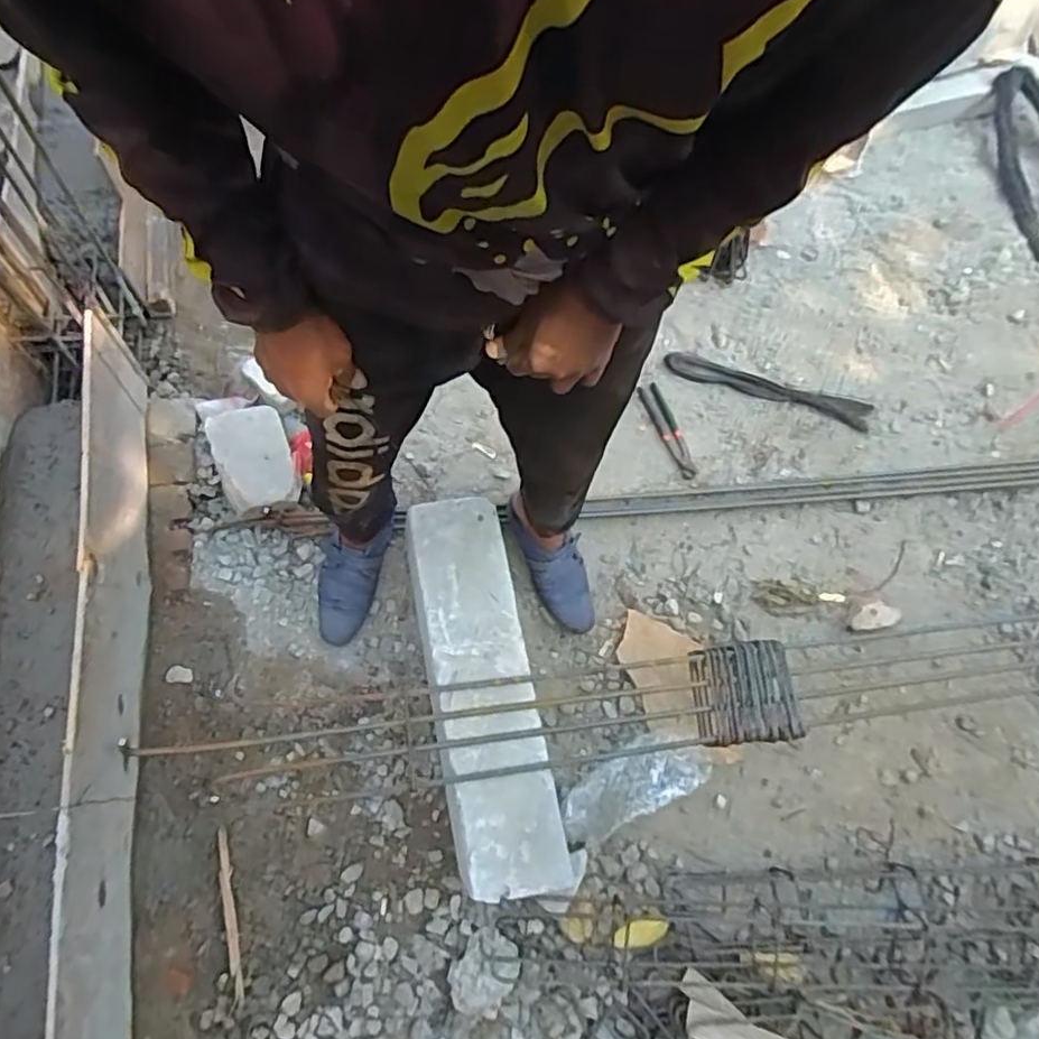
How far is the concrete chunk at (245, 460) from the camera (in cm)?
128.6
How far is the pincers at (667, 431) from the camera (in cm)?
144.0
